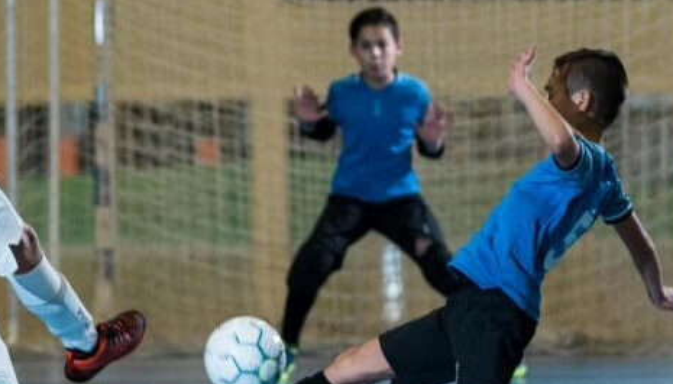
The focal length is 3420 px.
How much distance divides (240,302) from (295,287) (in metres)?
4.53

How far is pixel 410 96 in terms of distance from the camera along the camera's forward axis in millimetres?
15467

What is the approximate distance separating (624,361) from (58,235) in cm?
426

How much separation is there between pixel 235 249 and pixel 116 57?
1.38 m

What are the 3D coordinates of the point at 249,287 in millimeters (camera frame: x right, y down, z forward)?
(-522, 574, 20562)

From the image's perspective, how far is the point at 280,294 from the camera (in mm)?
19942

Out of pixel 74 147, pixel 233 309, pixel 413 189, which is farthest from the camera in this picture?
pixel 74 147

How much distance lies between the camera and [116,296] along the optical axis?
66.6ft

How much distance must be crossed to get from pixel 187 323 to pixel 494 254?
9.86 m

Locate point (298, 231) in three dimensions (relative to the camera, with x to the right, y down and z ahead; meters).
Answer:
(-0.23, 0.24, 20.78)

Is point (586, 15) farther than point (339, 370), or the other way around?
point (586, 15)

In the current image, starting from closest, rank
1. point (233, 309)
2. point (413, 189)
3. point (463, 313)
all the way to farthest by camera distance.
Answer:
point (463, 313) → point (413, 189) → point (233, 309)

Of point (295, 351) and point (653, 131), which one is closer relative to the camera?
point (295, 351)

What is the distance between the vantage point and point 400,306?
20.0m

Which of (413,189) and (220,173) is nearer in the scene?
(413,189)

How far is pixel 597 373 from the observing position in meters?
15.0

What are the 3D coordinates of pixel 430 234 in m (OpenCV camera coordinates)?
(0.42, 0.19, 15.22)

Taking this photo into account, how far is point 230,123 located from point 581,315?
302 centimetres

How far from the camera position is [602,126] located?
9.46 m

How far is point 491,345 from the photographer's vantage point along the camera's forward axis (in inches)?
370

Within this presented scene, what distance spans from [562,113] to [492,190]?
1056 centimetres

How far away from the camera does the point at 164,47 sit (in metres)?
20.8

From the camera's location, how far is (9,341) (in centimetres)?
1786
